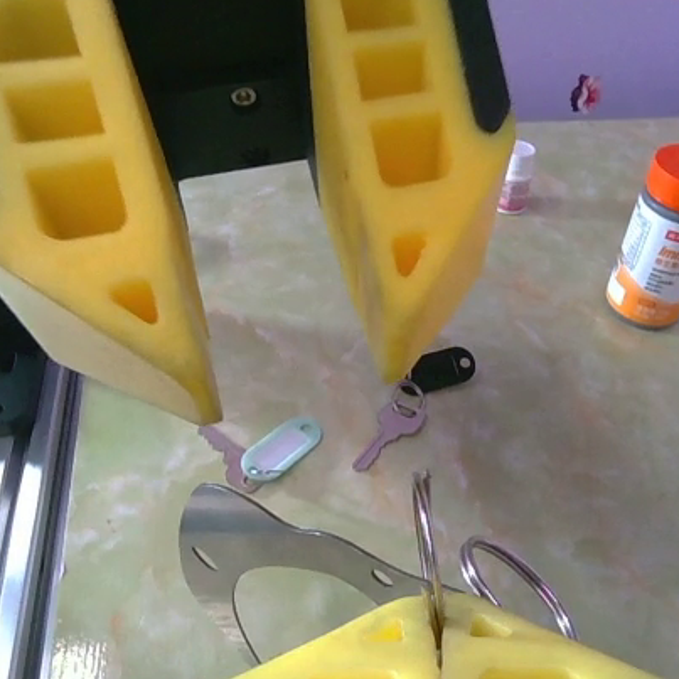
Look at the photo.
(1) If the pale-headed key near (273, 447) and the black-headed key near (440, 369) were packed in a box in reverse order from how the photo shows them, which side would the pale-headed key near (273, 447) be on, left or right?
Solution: right
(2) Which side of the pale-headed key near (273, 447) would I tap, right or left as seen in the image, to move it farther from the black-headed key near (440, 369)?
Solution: right
